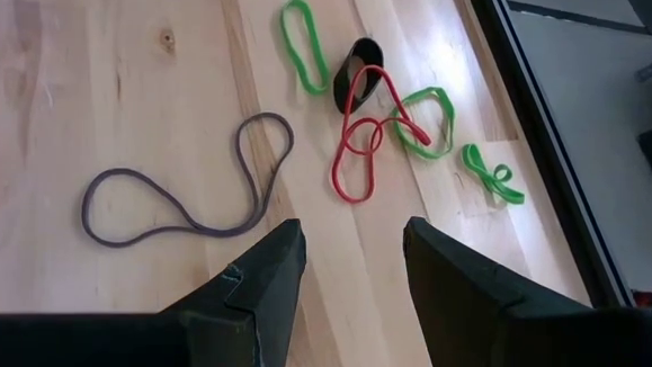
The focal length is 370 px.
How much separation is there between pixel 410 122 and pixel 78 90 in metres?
0.200

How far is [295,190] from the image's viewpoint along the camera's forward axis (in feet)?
0.705

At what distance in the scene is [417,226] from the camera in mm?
100

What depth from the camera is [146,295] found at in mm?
170

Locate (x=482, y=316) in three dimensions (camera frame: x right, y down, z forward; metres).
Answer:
(0.028, 0.024, 0.066)

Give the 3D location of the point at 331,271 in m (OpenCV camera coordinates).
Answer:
(0.003, 0.050, 0.208)

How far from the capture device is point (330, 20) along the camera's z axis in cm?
26.8

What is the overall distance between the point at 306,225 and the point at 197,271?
0.063 meters

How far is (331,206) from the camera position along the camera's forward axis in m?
0.221

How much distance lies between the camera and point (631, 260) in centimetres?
165.2

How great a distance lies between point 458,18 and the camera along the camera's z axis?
32.9 cm

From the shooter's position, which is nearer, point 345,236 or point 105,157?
point 105,157

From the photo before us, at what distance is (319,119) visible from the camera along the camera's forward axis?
0.777 ft

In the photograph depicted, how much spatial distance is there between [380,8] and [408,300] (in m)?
0.224

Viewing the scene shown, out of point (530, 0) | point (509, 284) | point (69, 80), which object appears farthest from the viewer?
point (530, 0)

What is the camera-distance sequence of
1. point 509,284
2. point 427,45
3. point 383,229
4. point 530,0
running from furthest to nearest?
point 530,0 → point 427,45 → point 383,229 → point 509,284

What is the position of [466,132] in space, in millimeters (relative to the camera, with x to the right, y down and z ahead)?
(111, -40, 286)

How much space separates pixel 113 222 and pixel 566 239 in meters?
0.318

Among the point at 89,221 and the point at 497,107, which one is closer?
the point at 89,221

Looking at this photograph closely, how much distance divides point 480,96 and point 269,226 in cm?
21.5

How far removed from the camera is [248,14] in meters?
0.241

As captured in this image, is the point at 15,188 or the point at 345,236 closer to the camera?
the point at 15,188

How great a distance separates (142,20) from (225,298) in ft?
0.683
